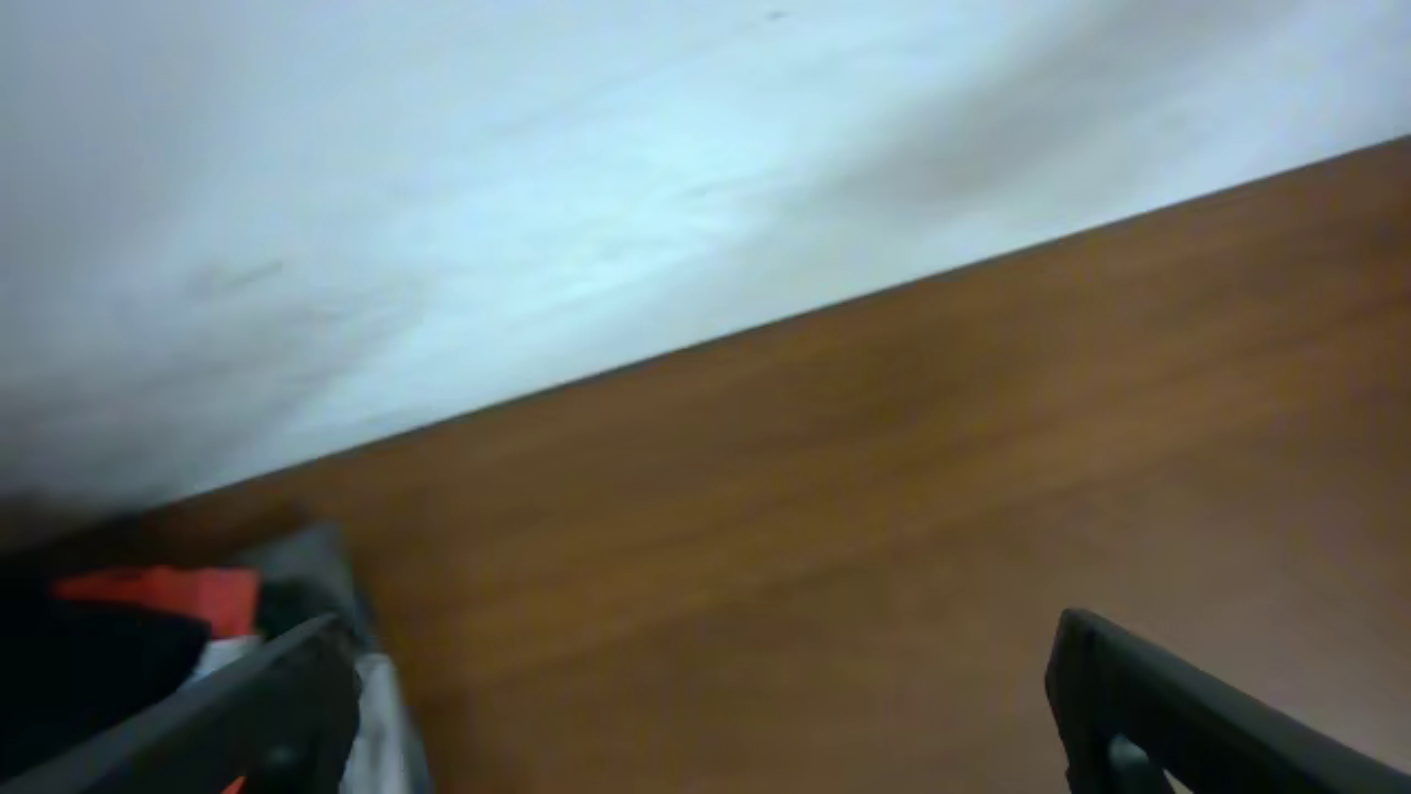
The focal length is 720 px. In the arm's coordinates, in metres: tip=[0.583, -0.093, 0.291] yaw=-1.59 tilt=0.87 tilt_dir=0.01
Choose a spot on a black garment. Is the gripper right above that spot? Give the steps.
Black garment: at (95, 658)
Where the gripper would land: (718, 697)
Error right in the picture ≈ -0.238 m
Error up in the picture ≈ 0.007 m
Picture right, in the arm's axes = (cos(yaw), sin(yaw)) = (cos(-1.59), sin(-1.59)) = (-0.019, -1.000)
Picture up, in the arm's axes = (-sin(yaw), cos(yaw)) = (1.000, -0.019)
Move = error right * picture right + error up * picture up = -0.238 * (-0.019, -1.000) + 0.007 * (1.000, -0.019) = (0.012, 0.238) m
Target = tip + move = (0.583, -0.093) + (0.012, 0.238) = (0.595, 0.145) m
Length of the move = sqrt(0.012^2 + 0.238^2) = 0.238 m
Lined up (within 0.02 m)? 0.238 >= 0.02, so no
